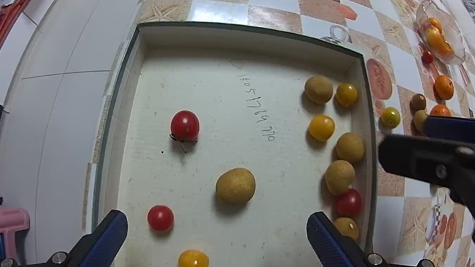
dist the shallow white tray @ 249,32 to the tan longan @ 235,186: 0.125 m
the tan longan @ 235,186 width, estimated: 0.027 m
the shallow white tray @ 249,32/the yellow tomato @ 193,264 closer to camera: The yellow tomato
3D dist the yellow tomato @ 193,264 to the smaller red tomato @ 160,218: 0.040 m
